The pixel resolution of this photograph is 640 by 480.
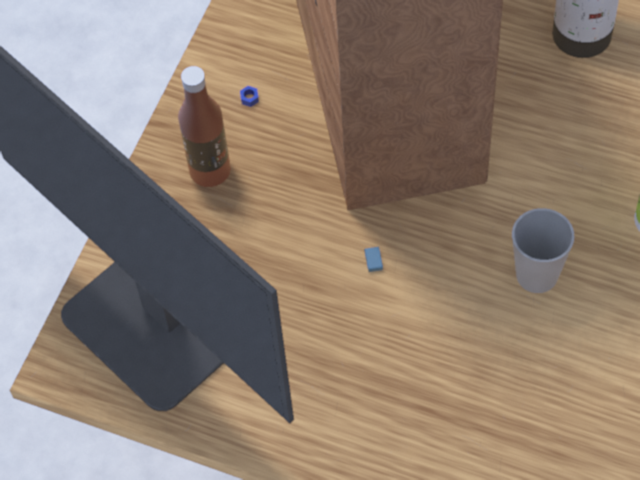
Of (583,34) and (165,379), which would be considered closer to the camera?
(165,379)

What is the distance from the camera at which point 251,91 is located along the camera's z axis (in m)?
2.467

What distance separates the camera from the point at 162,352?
2262mm

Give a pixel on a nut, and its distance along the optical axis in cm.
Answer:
(249, 100), 245.3 cm

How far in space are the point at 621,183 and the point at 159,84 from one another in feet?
4.793

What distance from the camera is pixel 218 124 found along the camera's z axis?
2285 millimetres

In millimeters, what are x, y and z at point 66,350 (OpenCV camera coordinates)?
(-342, 149, 2281)

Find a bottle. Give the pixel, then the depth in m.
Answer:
[203, 132], 2.278 m

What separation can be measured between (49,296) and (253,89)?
1.046 metres

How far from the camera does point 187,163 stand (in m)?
2.381

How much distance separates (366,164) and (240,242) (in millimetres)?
217

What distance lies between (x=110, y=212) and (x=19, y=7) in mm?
1774

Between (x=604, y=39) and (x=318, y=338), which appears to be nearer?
(x=318, y=338)

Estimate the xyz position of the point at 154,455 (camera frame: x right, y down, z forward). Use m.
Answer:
(-0.311, 0.405, 3.176)

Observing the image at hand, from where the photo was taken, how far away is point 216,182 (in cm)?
239.2

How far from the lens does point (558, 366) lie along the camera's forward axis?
2240 mm

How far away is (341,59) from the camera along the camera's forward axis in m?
2.057

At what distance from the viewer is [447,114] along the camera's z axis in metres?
2.210

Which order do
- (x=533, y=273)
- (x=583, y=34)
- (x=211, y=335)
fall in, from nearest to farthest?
(x=211, y=335)
(x=533, y=273)
(x=583, y=34)
